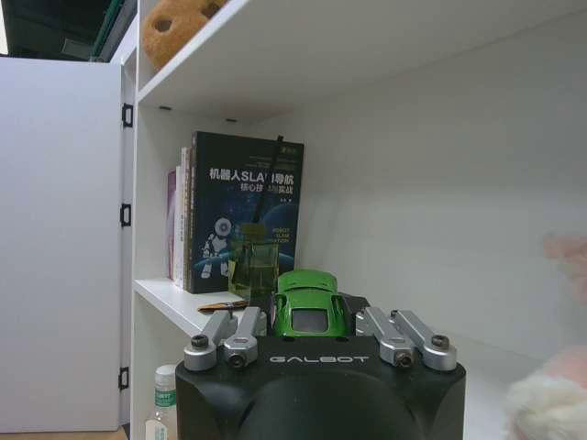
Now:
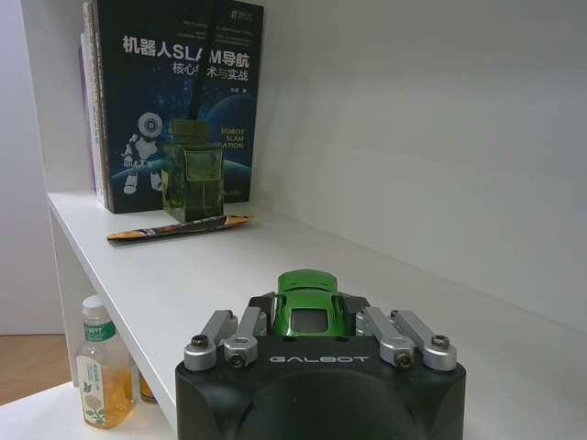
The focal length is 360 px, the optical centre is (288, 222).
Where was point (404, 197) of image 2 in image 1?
[415, 274]
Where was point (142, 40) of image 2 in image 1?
[222, 170]
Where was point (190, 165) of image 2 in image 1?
[253, 256]
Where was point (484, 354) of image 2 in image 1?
[475, 374]
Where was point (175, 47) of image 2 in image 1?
[243, 173]
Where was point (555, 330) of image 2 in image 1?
[529, 362]
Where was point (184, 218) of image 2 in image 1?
[249, 295]
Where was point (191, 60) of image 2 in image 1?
[253, 181]
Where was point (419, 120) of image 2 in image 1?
[419, 220]
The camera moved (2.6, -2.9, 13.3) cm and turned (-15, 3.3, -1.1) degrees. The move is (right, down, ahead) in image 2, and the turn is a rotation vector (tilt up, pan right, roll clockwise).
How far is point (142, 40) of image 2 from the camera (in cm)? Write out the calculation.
Same point in image 1: (222, 170)
Lens distortion: small
Corrected for the turn = (222, 170) rotated by (15, -3.3, 1.1) degrees = (196, 64)
Disparity in x = 196 - 142 = 54 px
Pixels from centre = 196 - 288 = -92 px
Depth = (focal length * move right - pixels from centre * move ahead) / disparity = (360 * 2.6 - (-92) * 13.3) / 54 = (936 - (-1223.6)) / 54 = 2159.6 / 54 = 40.0 cm
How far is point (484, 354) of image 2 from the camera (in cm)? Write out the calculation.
Same point in image 1: (475, 374)
Lens distortion: small
Corrected for the turn = (475, 374) rotated by (15, -3.3, 1.1) degrees = (436, 272)
Disparity in y = 272 - 354 = -82 px
Pixels from centre = 272 - 222 = 50 px
Depth = (focal length * move down - pixels from centre * move ahead) / disparity = (360 * (-2.9) - 50 * 13.3) / (-82) = (-1044 - 665) / (-82) = -1709 / (-82) = 20.8 cm
